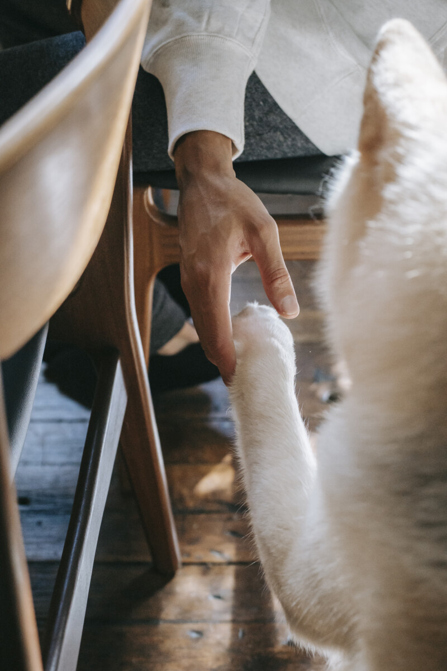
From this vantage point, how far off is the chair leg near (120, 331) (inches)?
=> 22.4
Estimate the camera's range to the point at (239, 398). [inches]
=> 20.2
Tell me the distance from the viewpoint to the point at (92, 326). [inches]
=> 22.1
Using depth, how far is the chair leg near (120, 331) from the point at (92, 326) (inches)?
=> 1.0
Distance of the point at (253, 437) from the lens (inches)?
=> 19.6
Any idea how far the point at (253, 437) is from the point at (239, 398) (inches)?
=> 1.3
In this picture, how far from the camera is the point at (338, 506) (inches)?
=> 16.6
